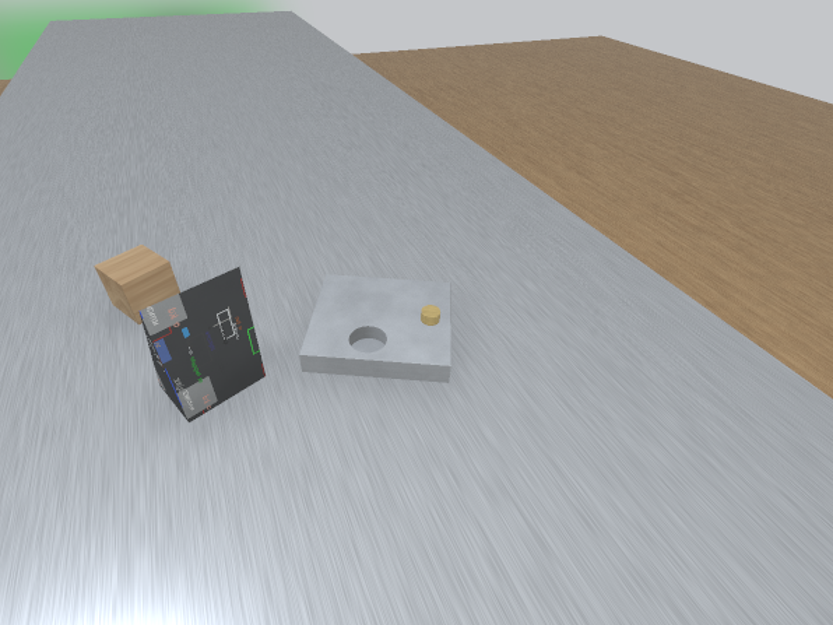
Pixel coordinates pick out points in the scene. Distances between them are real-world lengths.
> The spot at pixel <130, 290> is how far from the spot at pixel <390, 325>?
0.20 metres
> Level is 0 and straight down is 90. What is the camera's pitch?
41 degrees
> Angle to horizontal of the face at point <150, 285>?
90 degrees
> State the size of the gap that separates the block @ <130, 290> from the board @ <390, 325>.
0.12 metres
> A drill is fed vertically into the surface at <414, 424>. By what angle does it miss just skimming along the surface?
90 degrees
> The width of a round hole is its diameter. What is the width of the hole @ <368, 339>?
0.03 metres
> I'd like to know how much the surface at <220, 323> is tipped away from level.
90 degrees
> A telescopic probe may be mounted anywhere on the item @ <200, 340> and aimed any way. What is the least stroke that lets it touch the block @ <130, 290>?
0.07 metres
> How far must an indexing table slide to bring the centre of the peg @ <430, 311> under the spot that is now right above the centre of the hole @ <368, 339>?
0.05 metres
